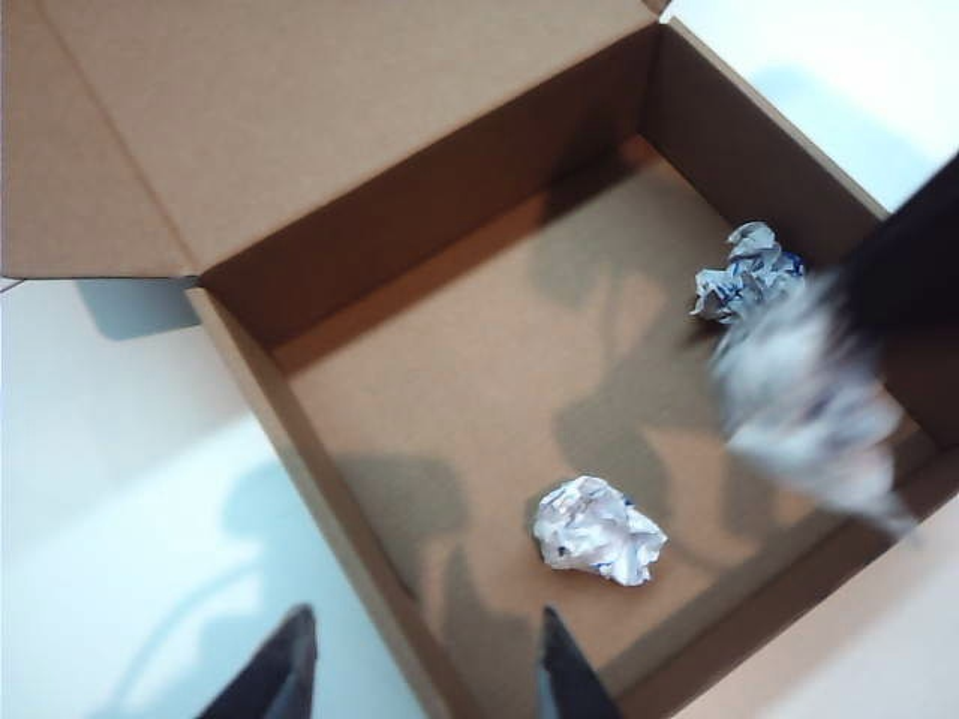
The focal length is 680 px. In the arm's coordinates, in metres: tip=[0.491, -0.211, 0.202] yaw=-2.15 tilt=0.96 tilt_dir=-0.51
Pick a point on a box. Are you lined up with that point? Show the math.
Box: pixel (444, 213)
Where the gripper would land if lowered straight down: (501, 667)
Error right in the image ≈ -0.025 m
Error up in the image ≈ 0.166 m
Image right, in the arm's axes = (cos(yaw), sin(yaw)) = (cos(-2.15), sin(-2.15)) = (-0.547, -0.837)
Image up, in the arm's axes = (-sin(yaw), cos(yaw)) = (0.837, -0.547)
Move = error right * image right + error up * image up = -0.025 * (-0.547, -0.837) + 0.166 * (0.837, -0.547) = (0.153, -0.070) m
Target = tip + move = (0.491, -0.211) + (0.153, -0.070) = (0.644, -0.281) m
Distance to move = sqrt(0.153^2 + (-0.070)^2) = 0.168 m
Lined up (within 0.02 m)? 0.168 >= 0.02, so no
